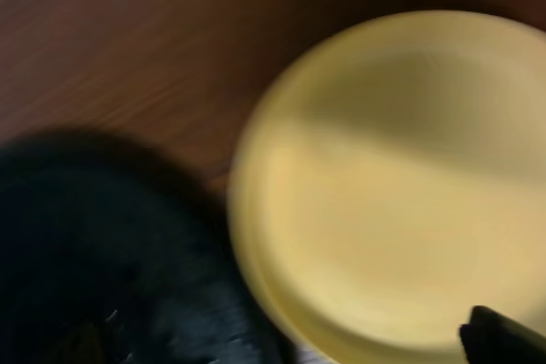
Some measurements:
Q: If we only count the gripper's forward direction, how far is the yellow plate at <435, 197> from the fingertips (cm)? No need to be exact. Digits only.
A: 12
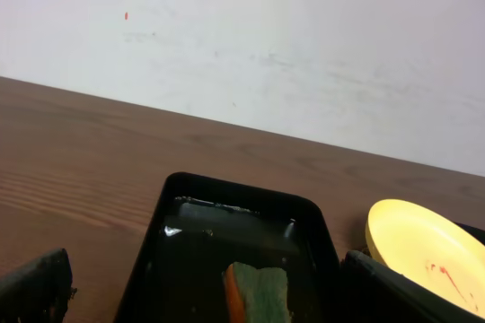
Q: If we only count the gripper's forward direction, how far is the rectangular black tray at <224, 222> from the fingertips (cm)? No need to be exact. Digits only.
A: 21
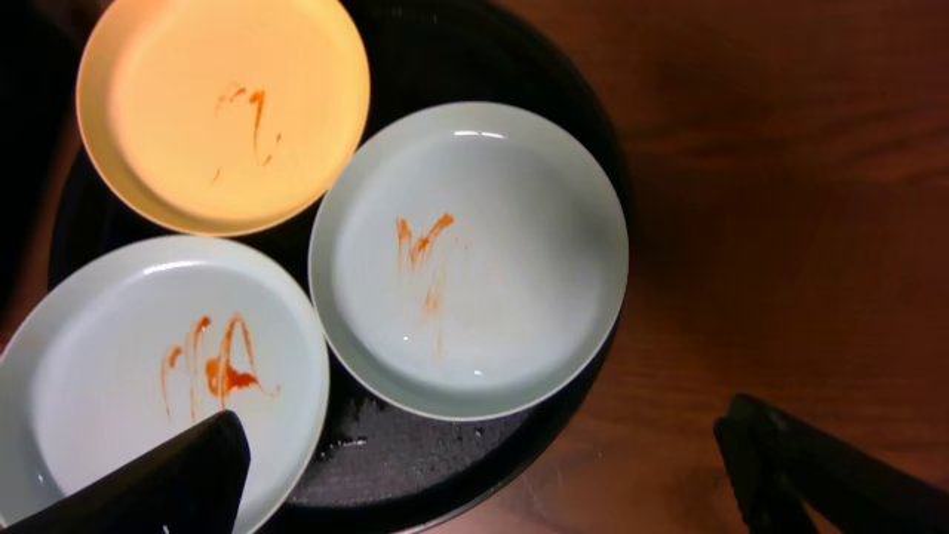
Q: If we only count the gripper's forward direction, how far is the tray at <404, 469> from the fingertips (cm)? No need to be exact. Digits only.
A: 13
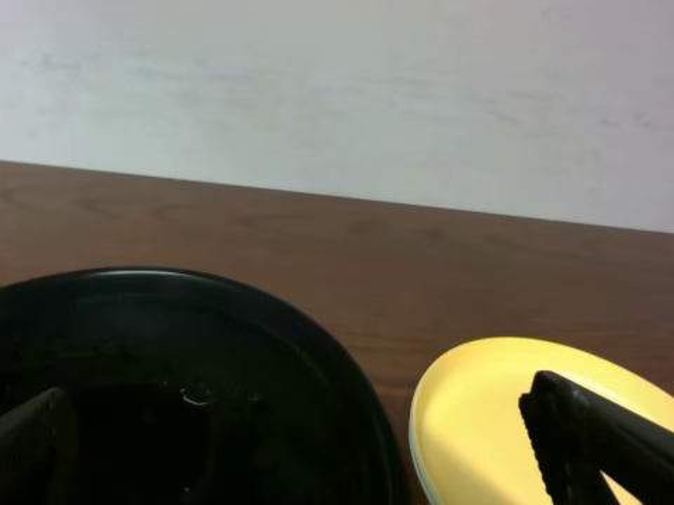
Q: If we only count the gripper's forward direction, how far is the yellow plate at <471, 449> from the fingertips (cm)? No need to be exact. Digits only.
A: 13
